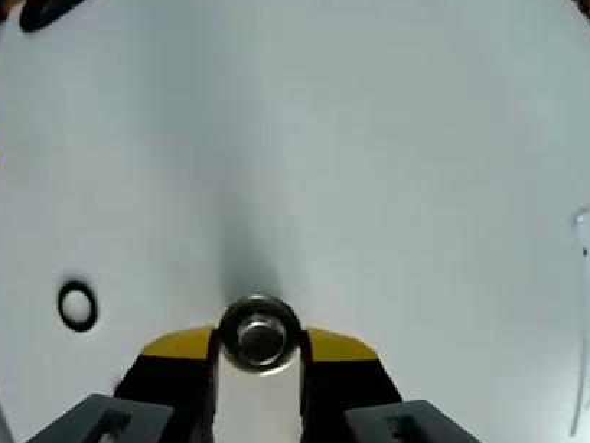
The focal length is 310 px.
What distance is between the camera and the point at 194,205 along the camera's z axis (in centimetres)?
18.3

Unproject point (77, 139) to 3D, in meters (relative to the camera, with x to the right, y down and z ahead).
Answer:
(-0.160, -0.060, 0.180)

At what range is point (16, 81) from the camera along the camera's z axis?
179 mm

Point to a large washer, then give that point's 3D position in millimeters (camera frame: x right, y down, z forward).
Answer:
(260, 332), at (-13, 45, 118)

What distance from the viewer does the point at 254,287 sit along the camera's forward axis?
0.179 meters

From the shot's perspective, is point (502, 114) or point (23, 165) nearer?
point (23, 165)

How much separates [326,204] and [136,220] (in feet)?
0.401

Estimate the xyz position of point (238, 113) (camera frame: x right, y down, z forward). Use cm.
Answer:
(-3.7, -7.4, 19.7)

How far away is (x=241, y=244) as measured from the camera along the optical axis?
0.183 meters

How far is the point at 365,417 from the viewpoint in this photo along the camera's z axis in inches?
2.46

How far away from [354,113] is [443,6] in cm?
21.0

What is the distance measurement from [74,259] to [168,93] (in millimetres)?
137

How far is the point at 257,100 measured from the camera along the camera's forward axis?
0.201 metres

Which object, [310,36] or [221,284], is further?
[310,36]

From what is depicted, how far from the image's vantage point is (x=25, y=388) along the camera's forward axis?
14.0cm

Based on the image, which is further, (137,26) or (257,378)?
(137,26)

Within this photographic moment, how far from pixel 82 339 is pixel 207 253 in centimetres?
10.8

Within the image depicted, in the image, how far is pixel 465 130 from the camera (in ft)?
0.720
